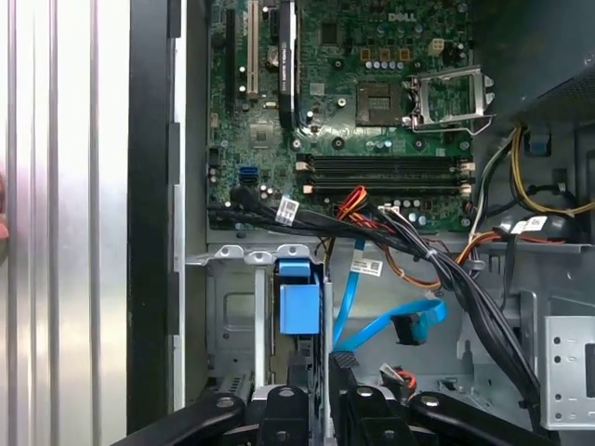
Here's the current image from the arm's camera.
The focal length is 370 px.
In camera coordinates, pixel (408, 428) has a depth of 9.1 cm.
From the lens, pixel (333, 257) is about 35.2 cm away.
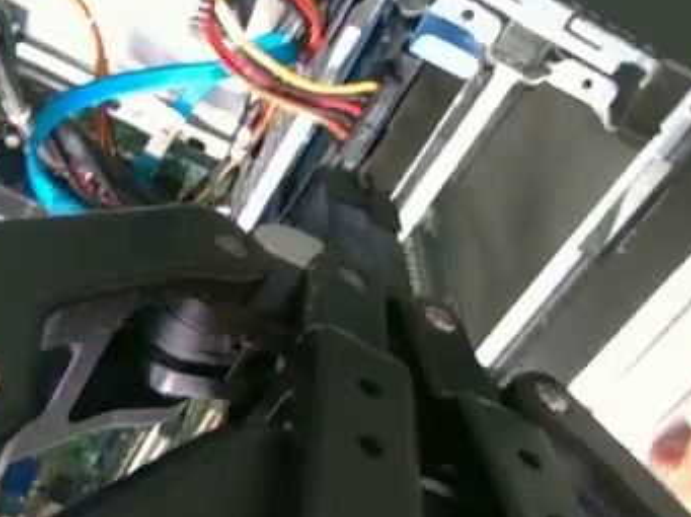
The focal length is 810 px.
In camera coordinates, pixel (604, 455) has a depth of 11.2 cm.
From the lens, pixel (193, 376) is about 10.9 cm away.
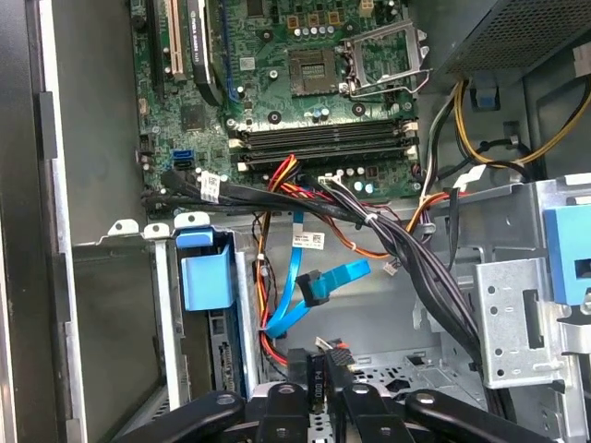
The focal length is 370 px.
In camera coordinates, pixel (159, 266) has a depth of 18.2 cm.
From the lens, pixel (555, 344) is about 17.5 cm away.
